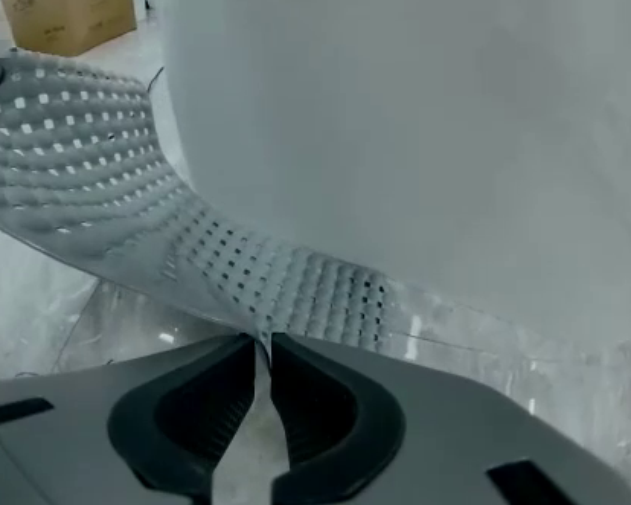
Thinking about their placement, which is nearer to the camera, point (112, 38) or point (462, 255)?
point (462, 255)

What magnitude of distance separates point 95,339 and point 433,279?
21.88 inches

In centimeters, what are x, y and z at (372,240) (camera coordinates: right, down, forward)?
(8.8, -1.8, 35.8)

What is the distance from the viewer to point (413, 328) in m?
0.40

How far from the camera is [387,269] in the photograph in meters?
0.41

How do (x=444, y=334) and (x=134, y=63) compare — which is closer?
(x=444, y=334)

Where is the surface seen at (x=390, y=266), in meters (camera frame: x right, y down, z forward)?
(0.129, 0.025, 0.400)

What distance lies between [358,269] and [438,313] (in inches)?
6.98

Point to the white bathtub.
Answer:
(439, 57)

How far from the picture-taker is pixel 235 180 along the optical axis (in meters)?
0.32

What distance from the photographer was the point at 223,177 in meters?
0.32

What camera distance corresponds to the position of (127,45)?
0.67m

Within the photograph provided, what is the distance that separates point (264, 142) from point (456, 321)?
1.507 ft

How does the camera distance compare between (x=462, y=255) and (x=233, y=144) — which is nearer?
(x=233, y=144)

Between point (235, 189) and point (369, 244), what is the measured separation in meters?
0.23

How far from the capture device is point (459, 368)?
389mm

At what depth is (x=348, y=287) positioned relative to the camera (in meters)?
0.38

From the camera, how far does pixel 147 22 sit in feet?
3.00
